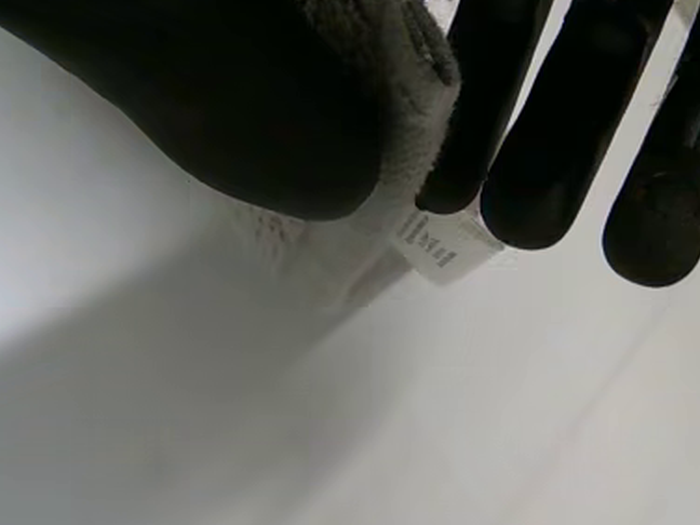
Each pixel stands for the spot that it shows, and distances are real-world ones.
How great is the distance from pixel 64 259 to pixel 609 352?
0.998 feet

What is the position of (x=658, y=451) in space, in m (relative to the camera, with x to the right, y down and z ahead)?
(0.186, 0.114, 0.426)

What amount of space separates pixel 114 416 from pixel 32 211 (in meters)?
0.078

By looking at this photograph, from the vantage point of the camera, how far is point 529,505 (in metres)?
0.357

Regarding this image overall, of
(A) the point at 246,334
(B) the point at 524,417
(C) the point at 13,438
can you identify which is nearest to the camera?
(C) the point at 13,438

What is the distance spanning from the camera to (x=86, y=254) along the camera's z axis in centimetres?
27.7

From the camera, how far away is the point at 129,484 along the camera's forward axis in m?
0.266

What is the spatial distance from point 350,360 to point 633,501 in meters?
0.200

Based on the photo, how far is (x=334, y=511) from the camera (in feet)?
0.991

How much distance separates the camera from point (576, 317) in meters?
0.419

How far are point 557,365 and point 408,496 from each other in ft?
0.410

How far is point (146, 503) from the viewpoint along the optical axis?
0.267 metres

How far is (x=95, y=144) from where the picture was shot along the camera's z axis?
0.944 feet

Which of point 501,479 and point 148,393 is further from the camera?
point 501,479

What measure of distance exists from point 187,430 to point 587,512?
0.221 metres

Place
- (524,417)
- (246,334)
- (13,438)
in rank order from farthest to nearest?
(524,417), (246,334), (13,438)

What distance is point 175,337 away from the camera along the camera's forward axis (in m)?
0.287

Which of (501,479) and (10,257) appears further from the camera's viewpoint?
(501,479)

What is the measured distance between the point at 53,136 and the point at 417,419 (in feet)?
0.626

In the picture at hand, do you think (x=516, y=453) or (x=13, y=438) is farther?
(x=516, y=453)

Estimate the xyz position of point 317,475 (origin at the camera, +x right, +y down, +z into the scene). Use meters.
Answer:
(-0.013, 0.087, 0.302)

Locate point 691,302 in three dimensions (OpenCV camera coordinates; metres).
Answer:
(0.241, 0.028, 0.497)

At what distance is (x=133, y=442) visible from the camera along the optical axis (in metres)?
0.269
